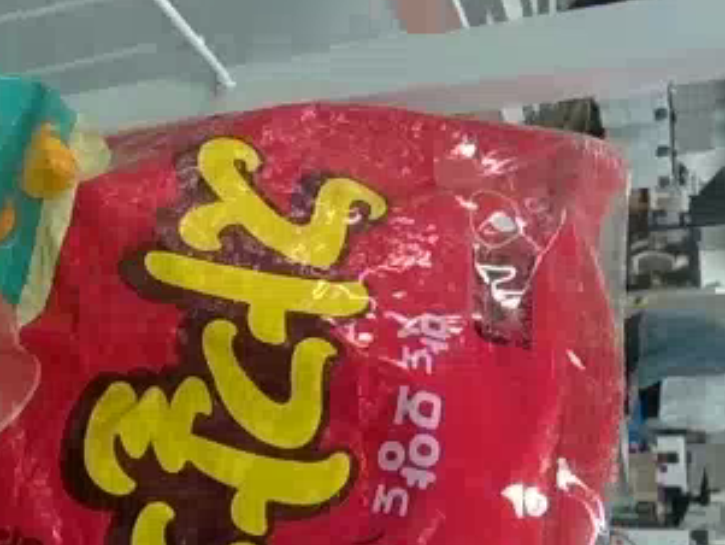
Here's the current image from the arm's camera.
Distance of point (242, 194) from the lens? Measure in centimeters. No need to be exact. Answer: about 19 cm
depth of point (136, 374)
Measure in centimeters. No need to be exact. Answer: about 18 cm
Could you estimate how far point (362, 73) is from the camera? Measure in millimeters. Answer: about 242 mm
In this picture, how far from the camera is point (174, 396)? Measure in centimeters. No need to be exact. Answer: about 18 cm
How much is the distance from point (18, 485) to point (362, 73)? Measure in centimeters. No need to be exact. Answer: about 13 cm
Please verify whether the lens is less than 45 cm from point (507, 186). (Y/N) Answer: Y
